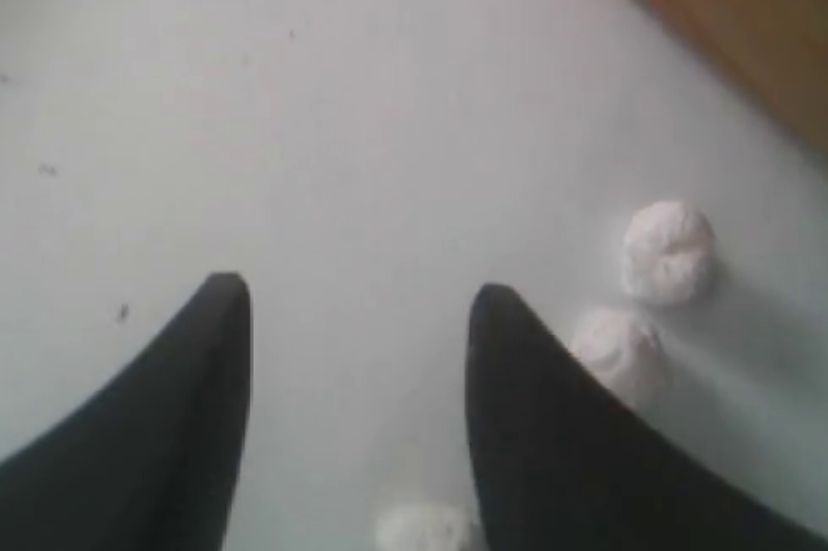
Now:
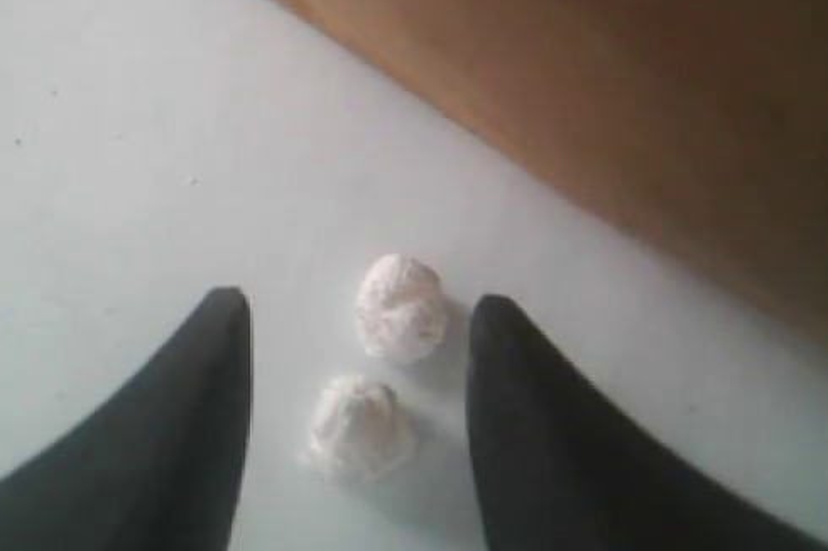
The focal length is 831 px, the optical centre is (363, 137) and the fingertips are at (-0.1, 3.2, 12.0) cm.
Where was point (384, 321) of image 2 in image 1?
[662, 264]
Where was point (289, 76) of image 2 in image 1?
[562, 9]
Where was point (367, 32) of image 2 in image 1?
out of view
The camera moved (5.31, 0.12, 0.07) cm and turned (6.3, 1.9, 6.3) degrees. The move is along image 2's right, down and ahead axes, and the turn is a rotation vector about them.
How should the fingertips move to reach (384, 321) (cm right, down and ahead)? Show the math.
Same point in image 1: (662, 264)
Lens distortion: small
Corrected for the turn = (662, 264) rotated by (-6.3, -1.9, -6.3) degrees = (654, 324)
Disparity in x = 654 - 384 = 270 px
Pixels from centre = 654 - 363 = 291 px
Depth = (focal length × move right - pixels from centre × move ahead) / disparity = (831 × 5.31 - 291 × 0.07) / 270 = (4412.61 - 20.37) / 270 = 4392.24 / 270 = 16.3 cm
Right of the camera = (x - centre x) × depth / focal length = (384 - 363) × 16.3 / 831 = 0.4 cm
Down from the camera = (y - centre y) × depth / focal length = (321 - 137) × 16.3 / 831 = 3.6 cm
From the fingertips = (right, down, depth) - fingertips = (0.4, 3.6, 16.3) - (-0.1, 3.2, 12.0) = (0.5, 0.4, 4.3) cm
Between the fingers? no
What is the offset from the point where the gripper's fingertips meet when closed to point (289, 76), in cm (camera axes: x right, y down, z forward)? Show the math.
Same point in image 1: (562, 9)
Lens distortion: small
Corrected for the turn = (562, 9) rotated by (-6.3, -1.9, -6.3) degrees = (521, 83)
Disparity in x = 521 - 289 = 232 px
Pixels from centre = 521 - 363 = 158 px
Depth = (focal length × move right - pixels from centre × move ahead) / disparity = (831 × 5.31 - 158 × 0.07) / 232 = (4412.61 - 11.06) / 232 = 4401.55 / 232 = 19.0 cm
Right of the camera = (x - centre x) × depth / focal length = (289 - 363) × 19.0 / 831 = -1.7 cm
Down from the camera = (y - centre y) × depth / focal length = (76 - 137) × 19.0 / 831 = -1.4 cm
From the fingertips = (right, down, depth) - fingertips = (-1.7, -1.4, 19.0) - (-0.1, 3.2, 12.0) = (-1.6, -4.6, 7.0) cm
Between the fingers? no
